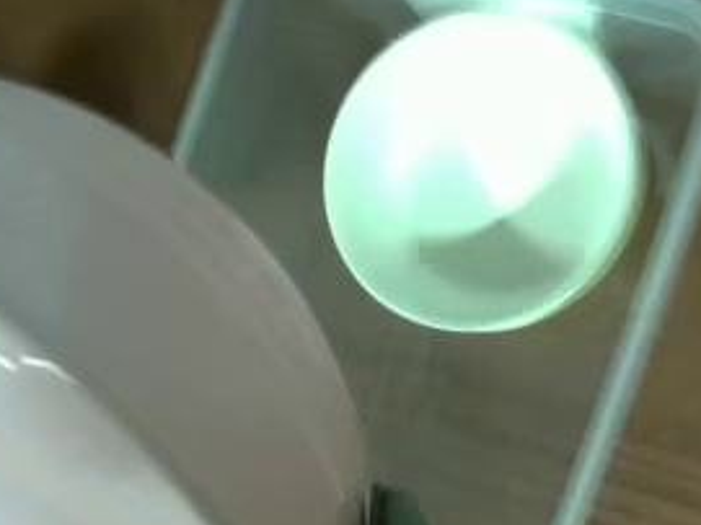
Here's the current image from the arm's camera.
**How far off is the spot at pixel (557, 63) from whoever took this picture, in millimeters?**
292 mm.

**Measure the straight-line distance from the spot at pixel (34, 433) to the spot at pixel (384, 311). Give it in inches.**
10.7 in.

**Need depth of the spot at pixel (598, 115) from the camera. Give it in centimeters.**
28.8 cm.

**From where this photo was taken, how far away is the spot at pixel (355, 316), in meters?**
0.400 m.

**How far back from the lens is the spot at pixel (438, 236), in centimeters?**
32.1 cm.

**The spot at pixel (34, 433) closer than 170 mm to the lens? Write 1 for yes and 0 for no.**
1

